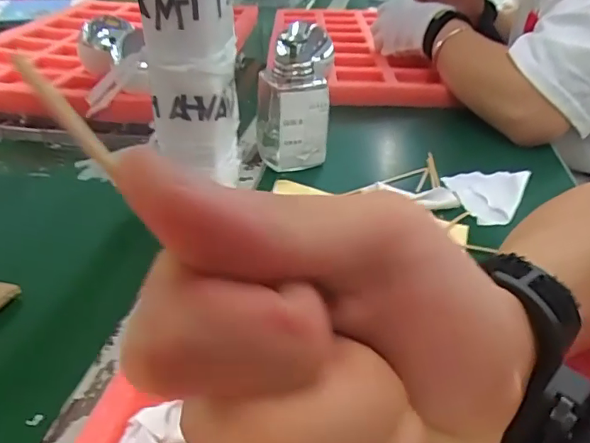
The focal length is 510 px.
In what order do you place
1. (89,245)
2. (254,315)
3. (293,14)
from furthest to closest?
(293,14)
(89,245)
(254,315)

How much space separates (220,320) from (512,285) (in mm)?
116

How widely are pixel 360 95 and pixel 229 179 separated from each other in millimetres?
341

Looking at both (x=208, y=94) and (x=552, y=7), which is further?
(x=552, y=7)

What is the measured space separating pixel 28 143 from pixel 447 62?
1.620 ft

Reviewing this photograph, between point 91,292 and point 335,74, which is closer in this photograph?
point 335,74

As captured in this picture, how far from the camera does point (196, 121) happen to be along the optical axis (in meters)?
0.327

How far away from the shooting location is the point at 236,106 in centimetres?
35.4

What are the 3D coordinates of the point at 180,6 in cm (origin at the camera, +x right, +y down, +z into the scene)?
(-6.5, -12.2, 28.9)

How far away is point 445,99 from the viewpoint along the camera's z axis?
2.108 ft

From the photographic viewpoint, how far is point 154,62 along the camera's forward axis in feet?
0.999

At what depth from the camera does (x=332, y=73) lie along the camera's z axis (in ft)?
2.263

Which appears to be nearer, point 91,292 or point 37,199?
point 37,199

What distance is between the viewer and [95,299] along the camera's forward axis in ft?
2.829

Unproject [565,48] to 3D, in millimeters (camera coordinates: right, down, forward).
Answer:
(269, -172, 505)

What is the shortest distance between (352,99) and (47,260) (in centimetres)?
52.9

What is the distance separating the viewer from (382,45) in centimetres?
74.2

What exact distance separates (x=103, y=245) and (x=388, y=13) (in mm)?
563

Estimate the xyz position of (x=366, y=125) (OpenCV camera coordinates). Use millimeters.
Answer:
(87, -118, 623)

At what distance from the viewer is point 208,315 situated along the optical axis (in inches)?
3.32

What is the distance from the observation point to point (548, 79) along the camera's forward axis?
20.31 inches

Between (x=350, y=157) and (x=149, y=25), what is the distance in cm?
32.9

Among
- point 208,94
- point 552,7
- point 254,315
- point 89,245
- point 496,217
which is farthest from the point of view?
point 89,245
